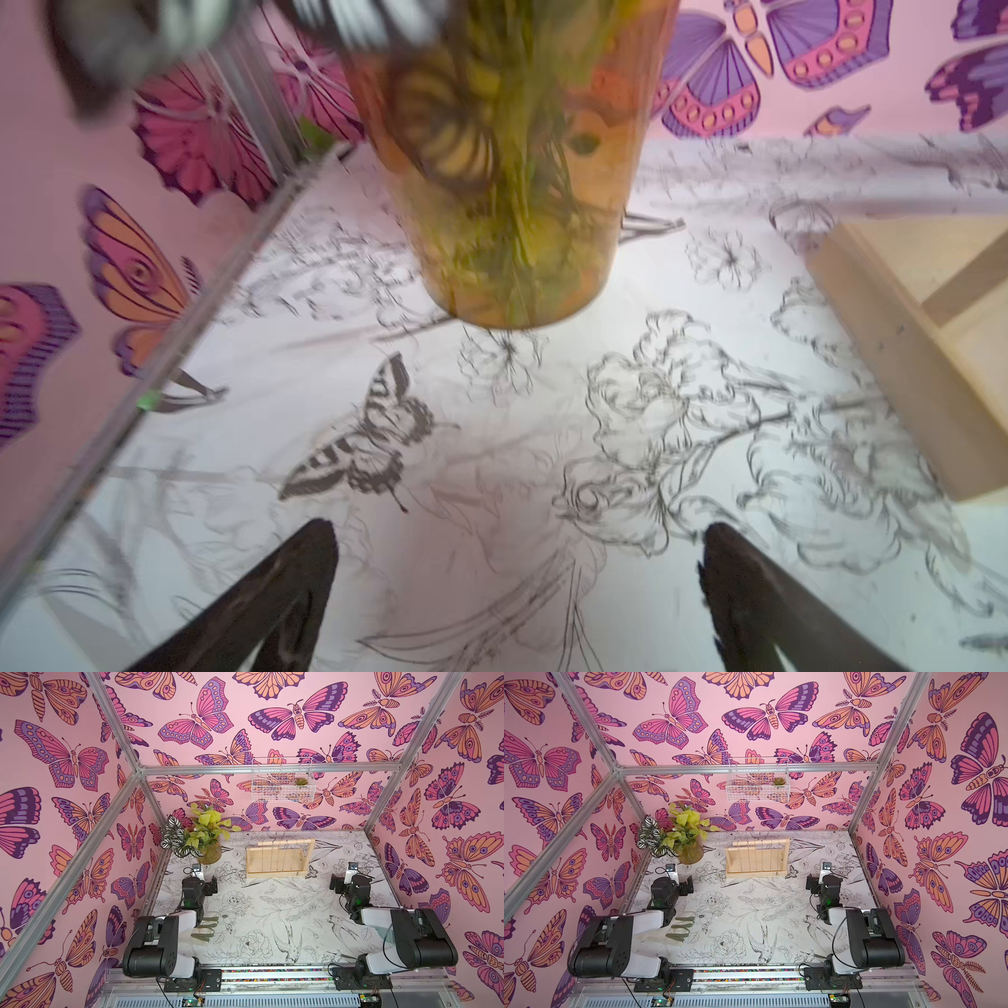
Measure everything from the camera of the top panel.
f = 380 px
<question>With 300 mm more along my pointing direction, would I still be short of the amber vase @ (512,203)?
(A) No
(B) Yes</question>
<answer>A</answer>
